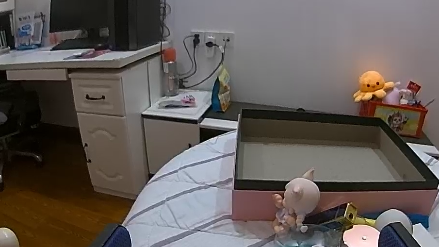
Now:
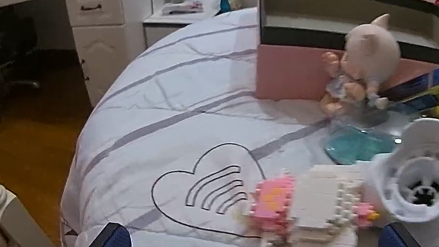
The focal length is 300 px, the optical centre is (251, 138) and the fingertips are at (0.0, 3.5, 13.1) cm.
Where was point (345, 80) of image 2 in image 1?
[285, 212]
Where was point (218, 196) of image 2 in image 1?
out of view
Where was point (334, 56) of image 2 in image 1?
[279, 197]
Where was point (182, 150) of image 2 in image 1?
out of view
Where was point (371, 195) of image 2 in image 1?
out of view
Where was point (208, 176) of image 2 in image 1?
out of view
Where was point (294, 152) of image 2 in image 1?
out of view
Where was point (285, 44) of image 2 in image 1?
[249, 189]
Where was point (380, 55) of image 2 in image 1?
[304, 200]
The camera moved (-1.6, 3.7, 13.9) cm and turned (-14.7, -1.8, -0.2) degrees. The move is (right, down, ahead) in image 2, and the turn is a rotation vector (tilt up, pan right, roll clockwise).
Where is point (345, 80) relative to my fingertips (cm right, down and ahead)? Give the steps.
Same point in image 1: (285, 212)
Lens distortion: too large to triangulate
Depth by eye ≈ 19.3 cm
Right of the camera ≈ 6.3 cm
Down from the camera ≈ -3.9 cm
Offset = (right, down, depth) - fingertips = (6.3, -3.9, 19.3) - (0.0, 3.5, 13.1) = (6.3, -7.4, 6.2) cm
Between the fingers? no
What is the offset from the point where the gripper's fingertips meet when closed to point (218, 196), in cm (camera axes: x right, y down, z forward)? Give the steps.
Same point in image 1: out of view, so can't triangulate
Depth by eye ≈ 15.2 cm
Right of the camera = (x - centre x) × depth / focal length = (218 - 251) × 15.2 / 300 = -1.7 cm
Down from the camera = (y - centre y) × depth / focal length = (196 - 138) × 15.2 / 300 = 2.9 cm
Offset = (right, down, depth) - fingertips = (-1.7, 2.9, 15.2) - (0.0, 3.5, 13.1) = (-1.7, -0.6, 2.1) cm
Between the fingers? no
